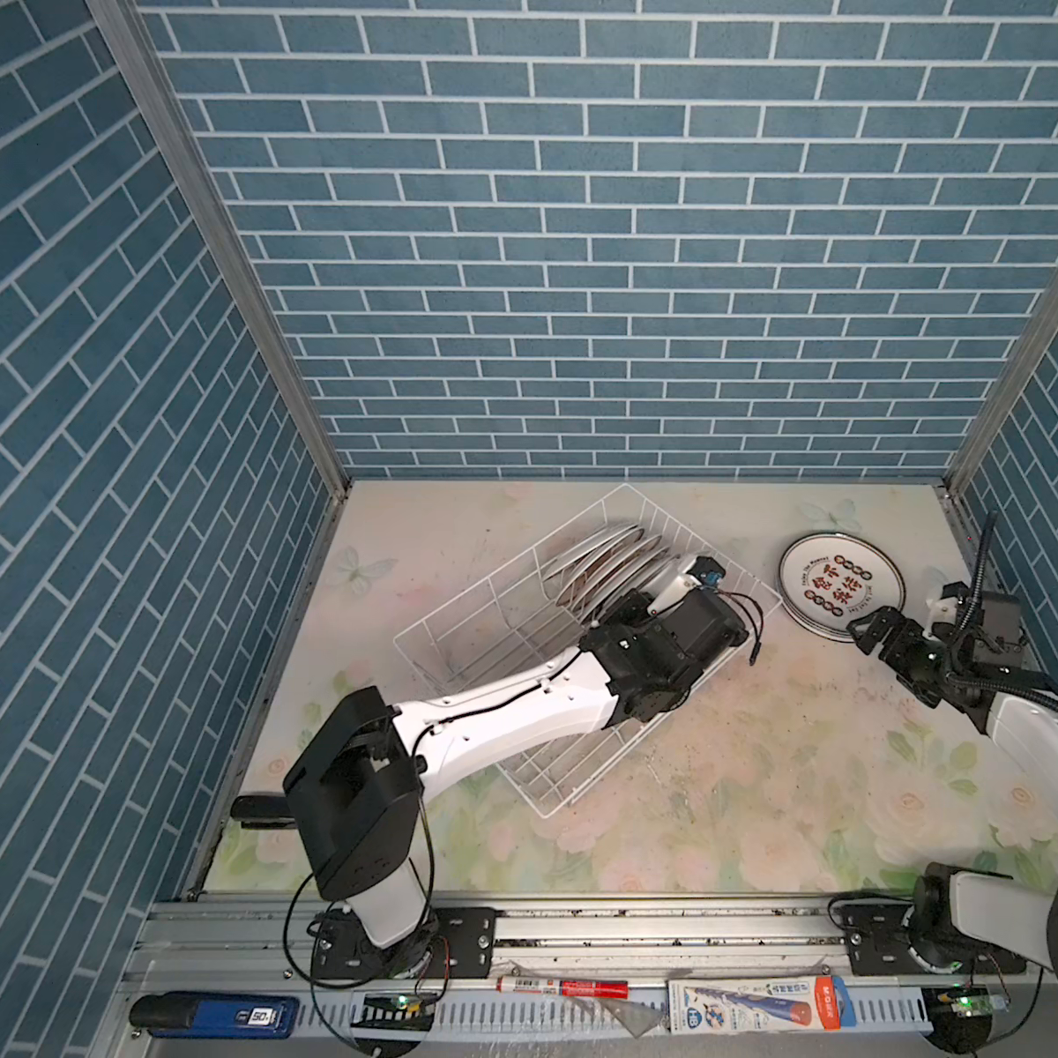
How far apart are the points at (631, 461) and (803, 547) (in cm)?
36.8
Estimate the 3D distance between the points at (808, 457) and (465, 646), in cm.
71.6
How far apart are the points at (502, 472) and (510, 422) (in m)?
0.130
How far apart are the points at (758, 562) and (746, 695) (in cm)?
25.0
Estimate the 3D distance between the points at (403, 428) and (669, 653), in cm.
78.4
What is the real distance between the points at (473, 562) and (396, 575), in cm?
13.0
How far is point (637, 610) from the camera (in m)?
0.723
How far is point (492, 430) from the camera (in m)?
1.189
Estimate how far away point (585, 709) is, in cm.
54.1
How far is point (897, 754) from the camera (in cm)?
90.7
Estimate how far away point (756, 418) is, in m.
1.153
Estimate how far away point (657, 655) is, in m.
0.621
